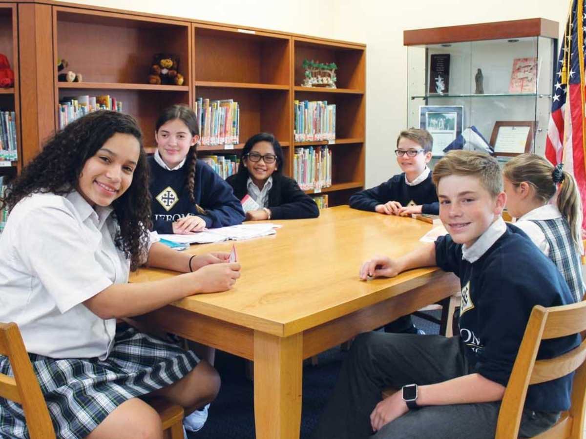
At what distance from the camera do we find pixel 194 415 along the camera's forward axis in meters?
2.39

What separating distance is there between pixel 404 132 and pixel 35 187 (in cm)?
220

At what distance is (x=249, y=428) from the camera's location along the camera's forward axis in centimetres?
249

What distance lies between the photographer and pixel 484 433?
151 centimetres

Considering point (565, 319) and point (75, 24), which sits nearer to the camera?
point (565, 319)

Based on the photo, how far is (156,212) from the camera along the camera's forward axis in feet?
9.46

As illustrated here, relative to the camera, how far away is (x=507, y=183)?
86.2 inches

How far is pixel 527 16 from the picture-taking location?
446 centimetres

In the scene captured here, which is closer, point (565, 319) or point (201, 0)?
point (565, 319)

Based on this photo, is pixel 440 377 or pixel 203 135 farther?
pixel 203 135

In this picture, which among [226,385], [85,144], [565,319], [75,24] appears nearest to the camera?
[565,319]

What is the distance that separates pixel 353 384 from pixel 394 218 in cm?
140

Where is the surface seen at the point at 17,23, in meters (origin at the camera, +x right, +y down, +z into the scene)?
(-1.30, -0.93, 3.18)

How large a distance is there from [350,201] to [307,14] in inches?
90.7

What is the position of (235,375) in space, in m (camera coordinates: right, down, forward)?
(-0.25, 0.69, 2.98)

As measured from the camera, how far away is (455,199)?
5.76 feet

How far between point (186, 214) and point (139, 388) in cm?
130

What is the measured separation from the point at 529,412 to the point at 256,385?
0.64m

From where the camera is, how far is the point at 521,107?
4.15 metres

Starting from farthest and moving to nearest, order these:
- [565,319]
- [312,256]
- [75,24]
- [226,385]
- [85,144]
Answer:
[75,24] → [226,385] → [312,256] → [85,144] → [565,319]

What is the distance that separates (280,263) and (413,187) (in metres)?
1.52

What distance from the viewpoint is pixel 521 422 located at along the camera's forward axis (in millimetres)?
1576

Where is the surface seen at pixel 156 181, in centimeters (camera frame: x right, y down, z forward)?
(-59, -16, 291)
